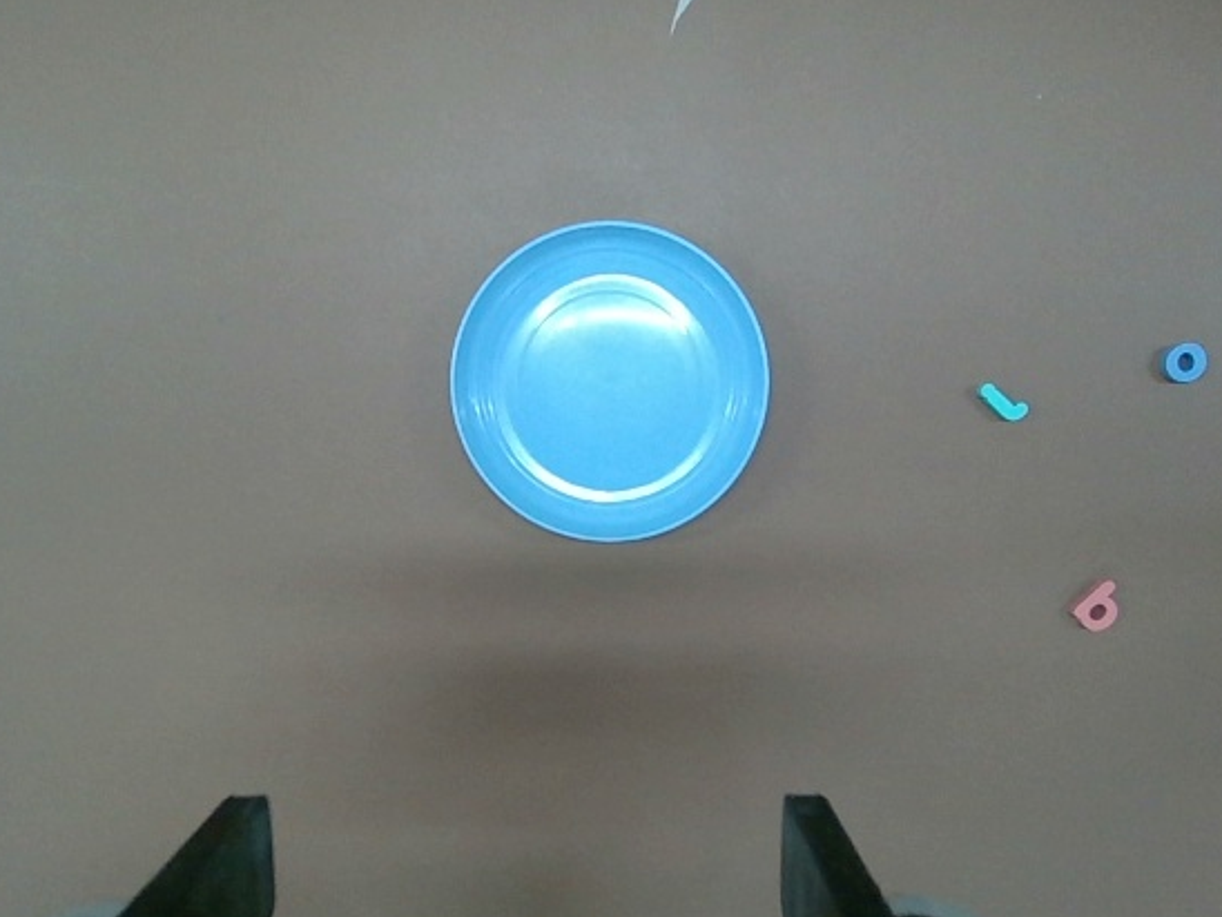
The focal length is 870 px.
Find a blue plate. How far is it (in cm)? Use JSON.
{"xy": [609, 380], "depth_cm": 55.3}
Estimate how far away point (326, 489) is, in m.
0.573
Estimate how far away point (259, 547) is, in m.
0.580
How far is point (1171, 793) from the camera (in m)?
0.586
